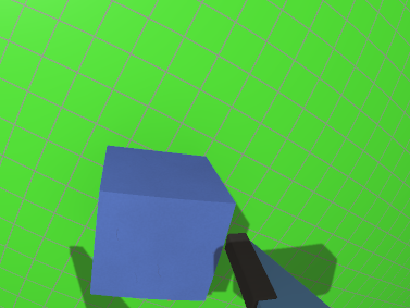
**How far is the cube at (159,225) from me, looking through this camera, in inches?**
4 in

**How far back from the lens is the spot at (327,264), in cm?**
21 cm

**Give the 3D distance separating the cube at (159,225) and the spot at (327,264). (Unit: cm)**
15 cm

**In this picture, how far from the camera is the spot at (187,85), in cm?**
14 cm

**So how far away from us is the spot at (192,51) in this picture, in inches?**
5 in

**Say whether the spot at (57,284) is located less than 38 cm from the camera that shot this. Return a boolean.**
true

